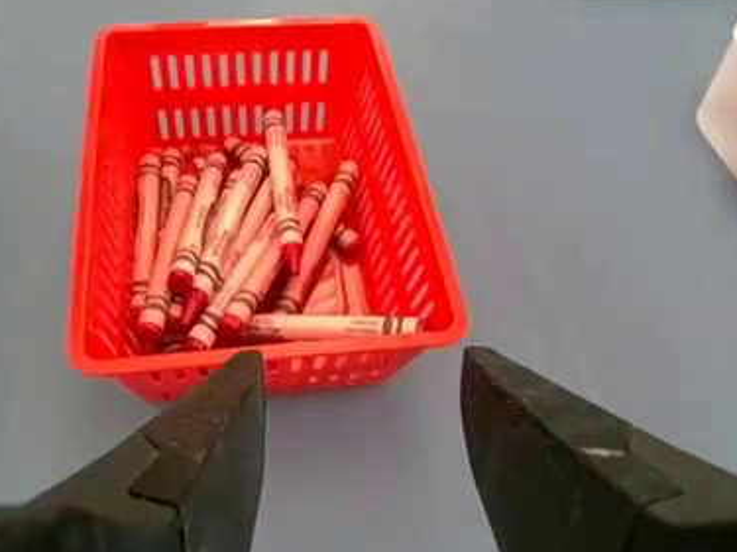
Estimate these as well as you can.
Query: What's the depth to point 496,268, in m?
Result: Its depth is about 0.273 meters.
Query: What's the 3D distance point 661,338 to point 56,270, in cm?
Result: Looks like 24.2 centimeters.
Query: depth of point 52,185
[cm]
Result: 26.6 centimeters from the camera.
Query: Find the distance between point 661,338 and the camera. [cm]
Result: Close to 26.4 centimeters.
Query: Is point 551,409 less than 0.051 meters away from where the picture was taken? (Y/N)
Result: N
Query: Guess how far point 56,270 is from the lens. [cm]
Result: Looks like 24.2 centimeters.
